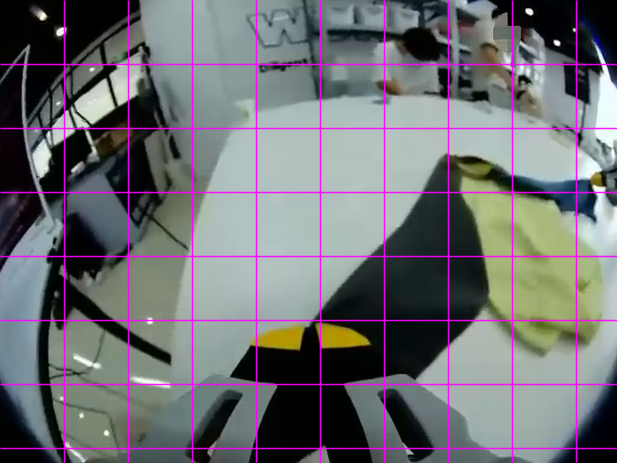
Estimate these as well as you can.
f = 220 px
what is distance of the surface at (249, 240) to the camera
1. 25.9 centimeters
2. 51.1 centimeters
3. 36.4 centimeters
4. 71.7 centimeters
1.
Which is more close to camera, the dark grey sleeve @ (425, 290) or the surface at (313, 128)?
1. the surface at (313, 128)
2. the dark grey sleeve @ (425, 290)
2.
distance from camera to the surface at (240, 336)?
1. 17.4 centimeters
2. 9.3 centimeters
1.
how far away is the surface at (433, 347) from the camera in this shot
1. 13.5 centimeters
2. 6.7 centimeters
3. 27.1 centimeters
1.
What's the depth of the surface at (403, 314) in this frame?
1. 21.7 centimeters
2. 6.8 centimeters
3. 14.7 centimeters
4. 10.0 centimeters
3.
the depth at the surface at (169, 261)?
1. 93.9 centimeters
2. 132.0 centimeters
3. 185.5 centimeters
2.
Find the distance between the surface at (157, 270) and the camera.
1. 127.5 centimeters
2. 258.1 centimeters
1.
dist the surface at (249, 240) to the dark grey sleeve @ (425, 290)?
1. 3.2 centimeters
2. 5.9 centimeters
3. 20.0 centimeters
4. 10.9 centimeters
3.
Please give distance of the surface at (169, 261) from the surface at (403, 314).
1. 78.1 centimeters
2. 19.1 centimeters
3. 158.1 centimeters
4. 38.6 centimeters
3.
